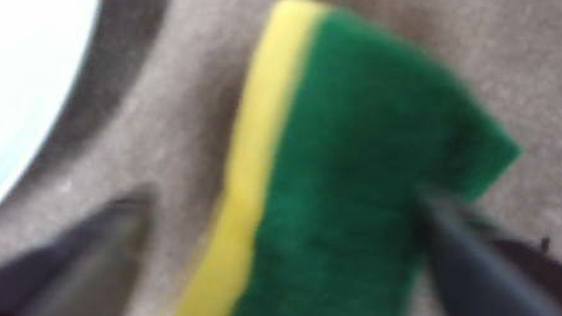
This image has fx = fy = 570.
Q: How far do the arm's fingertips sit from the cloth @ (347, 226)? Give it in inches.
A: 0.6 inches
